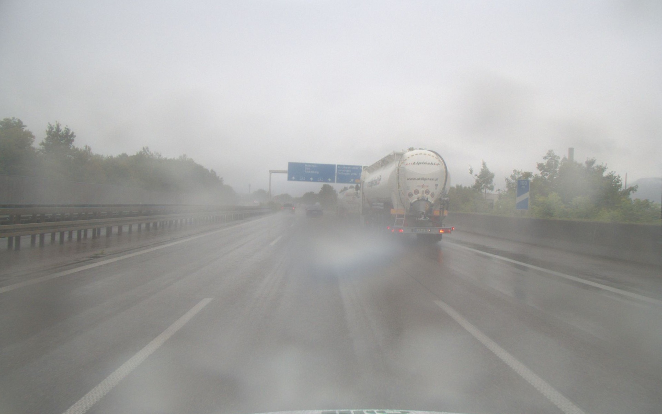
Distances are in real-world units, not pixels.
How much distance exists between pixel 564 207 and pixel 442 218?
11895mm

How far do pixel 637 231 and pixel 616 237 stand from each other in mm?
1164

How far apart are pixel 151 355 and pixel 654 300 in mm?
8440

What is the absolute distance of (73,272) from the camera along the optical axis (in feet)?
39.5

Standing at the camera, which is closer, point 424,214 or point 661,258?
point 661,258

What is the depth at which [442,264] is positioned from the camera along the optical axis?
843 inches

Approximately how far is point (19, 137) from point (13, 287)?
10.9 ft

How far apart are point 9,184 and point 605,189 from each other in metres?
35.9

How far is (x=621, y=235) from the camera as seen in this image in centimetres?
1826

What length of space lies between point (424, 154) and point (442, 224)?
2676 millimetres

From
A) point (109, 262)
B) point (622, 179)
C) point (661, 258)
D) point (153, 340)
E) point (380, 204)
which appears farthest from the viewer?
point (622, 179)

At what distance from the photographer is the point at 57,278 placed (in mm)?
11392

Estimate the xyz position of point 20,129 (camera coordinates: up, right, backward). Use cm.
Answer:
(146, -657, -1157)

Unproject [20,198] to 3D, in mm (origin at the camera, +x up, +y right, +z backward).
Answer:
(98, -6645, -11697)

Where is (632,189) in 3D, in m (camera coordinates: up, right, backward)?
(0.88, 19.67, -37.01)

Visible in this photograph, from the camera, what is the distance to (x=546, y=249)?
28.2 metres

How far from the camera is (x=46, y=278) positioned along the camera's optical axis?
36.3 feet

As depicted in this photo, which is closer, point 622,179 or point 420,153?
point 420,153

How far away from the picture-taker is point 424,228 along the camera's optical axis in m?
21.1

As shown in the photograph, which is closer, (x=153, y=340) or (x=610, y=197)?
(x=153, y=340)

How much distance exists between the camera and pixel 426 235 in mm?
21154

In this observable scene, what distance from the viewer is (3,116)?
11.4m

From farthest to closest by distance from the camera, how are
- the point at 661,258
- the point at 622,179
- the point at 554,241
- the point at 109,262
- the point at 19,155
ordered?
the point at 622,179 → the point at 554,241 → the point at 661,258 → the point at 109,262 → the point at 19,155
